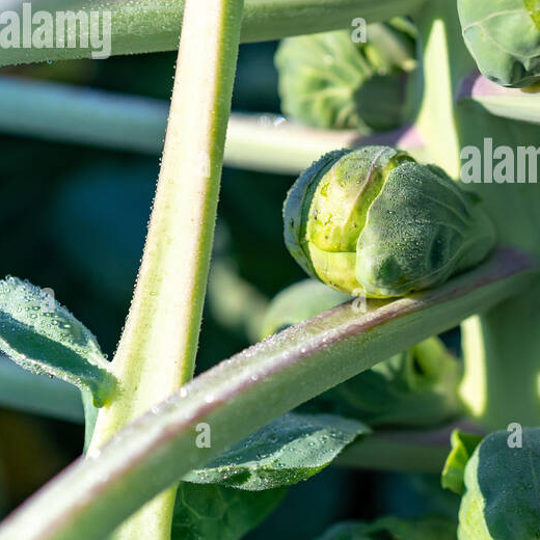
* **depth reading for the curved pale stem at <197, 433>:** 10.7 in
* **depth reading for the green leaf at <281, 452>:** 12.3 in
